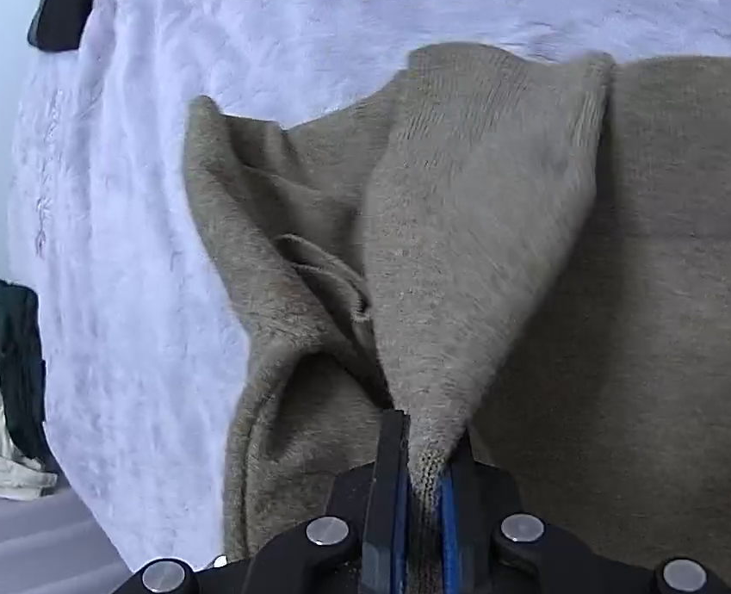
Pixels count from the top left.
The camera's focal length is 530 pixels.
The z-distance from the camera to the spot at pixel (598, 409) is 16.2 centimetres.
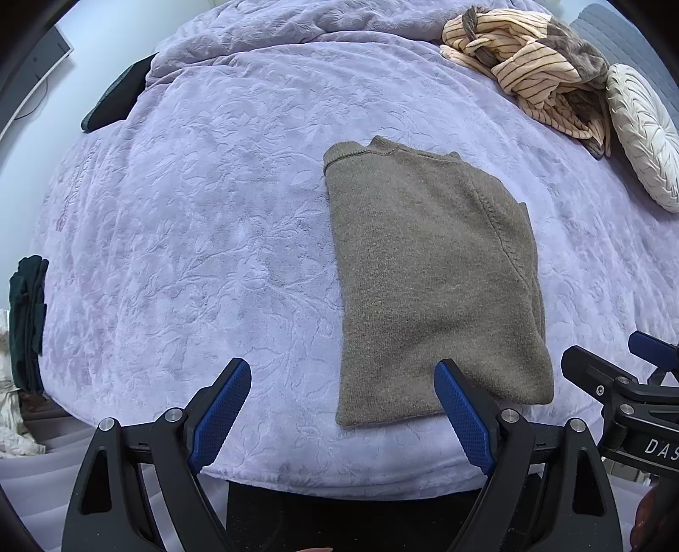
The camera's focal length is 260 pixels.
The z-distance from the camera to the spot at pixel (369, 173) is 27.4 centimetres.
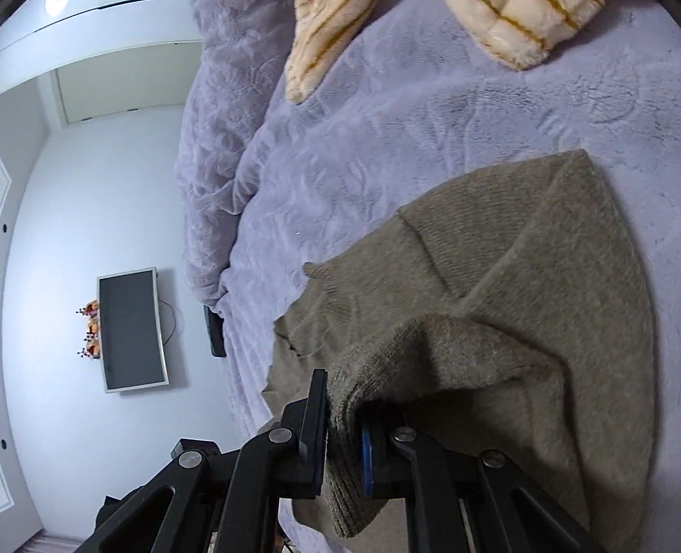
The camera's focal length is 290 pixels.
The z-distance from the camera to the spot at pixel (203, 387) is 152.4 centimetres.
